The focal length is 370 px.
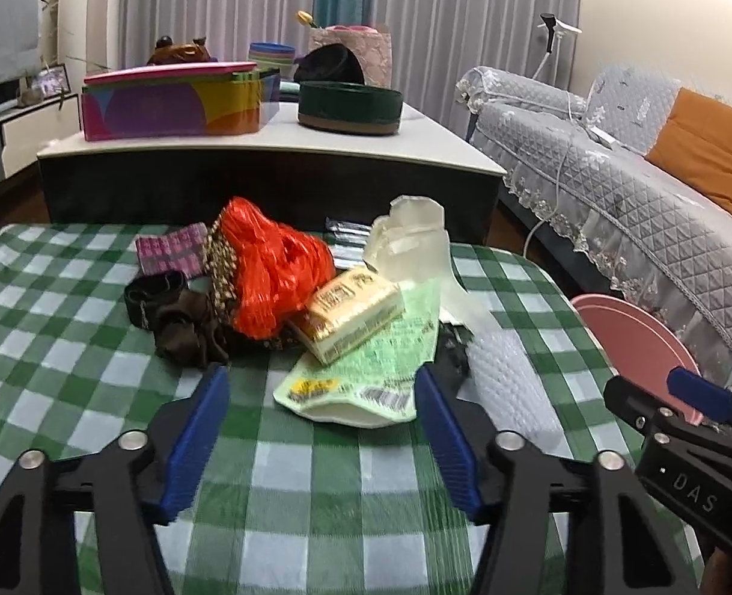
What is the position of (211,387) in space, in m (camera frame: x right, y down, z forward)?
(-0.042, 0.025, 0.093)

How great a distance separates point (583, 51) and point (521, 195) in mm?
1545

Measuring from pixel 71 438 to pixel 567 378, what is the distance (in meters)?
0.368

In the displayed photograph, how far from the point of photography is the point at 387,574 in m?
0.147

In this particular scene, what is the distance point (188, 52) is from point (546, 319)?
59.0 centimetres

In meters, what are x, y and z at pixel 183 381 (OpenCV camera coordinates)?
(-0.121, 0.058, 0.223)

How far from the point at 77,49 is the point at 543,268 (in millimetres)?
2260

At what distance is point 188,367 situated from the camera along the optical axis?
0.763ft

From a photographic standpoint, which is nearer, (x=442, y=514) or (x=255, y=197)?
(x=442, y=514)

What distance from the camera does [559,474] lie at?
2.69 inches

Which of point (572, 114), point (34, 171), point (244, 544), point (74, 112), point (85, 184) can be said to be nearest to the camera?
point (244, 544)

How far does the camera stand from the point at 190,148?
13.26 inches

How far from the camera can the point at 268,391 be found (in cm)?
23.1

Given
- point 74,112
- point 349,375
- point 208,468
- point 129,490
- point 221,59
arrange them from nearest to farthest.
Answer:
1. point 129,490
2. point 208,468
3. point 349,375
4. point 74,112
5. point 221,59

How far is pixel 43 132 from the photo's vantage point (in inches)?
39.30

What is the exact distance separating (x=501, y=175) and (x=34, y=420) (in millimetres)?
491

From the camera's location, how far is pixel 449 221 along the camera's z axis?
1.376 feet

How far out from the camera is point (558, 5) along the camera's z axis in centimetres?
160.3

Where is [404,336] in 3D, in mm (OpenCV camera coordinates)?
(26, 26, 248)

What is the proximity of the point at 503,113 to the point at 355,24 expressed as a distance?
1.037 m

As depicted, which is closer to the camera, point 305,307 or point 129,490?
point 129,490

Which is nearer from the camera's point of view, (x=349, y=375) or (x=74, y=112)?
(x=349, y=375)

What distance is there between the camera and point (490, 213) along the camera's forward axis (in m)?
0.420
